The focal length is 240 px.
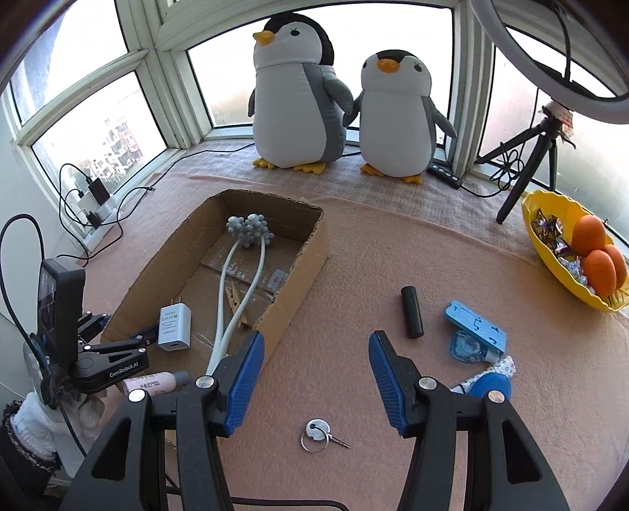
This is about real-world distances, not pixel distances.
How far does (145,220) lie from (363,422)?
0.520m

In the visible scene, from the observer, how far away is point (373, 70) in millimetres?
242

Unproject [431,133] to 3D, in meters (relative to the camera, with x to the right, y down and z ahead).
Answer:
(0.172, -0.207, 0.288)

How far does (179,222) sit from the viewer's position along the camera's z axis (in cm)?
37.8

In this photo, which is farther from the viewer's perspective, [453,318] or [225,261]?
[225,261]

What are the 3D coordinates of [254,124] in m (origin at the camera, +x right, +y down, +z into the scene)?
(-0.115, -0.279, 0.382)

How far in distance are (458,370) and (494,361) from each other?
0.040 m

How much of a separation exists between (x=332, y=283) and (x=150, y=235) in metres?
0.355

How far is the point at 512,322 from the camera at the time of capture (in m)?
0.204

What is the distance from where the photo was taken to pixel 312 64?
0.270 metres

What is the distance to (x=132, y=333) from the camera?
228mm

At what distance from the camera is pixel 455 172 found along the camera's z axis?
354 mm

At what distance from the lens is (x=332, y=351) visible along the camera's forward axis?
0.733 ft

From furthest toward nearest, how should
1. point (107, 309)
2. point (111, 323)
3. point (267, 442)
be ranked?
point (107, 309) > point (111, 323) > point (267, 442)

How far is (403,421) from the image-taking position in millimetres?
63

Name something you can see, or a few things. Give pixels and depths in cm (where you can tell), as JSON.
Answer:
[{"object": "wooden clothespin", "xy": [236, 301], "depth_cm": 25.0}, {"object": "cardboard box", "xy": [307, 252], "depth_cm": 21.8}, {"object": "white power adapter", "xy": [175, 324], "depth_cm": 22.6}, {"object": "black cylinder", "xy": [412, 311], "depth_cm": 22.0}, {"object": "tripod", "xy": [527, 173]}, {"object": "blue tape measure", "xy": [491, 385], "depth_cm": 15.5}]

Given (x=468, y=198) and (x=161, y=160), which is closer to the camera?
(x=468, y=198)

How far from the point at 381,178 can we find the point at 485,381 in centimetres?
33.1
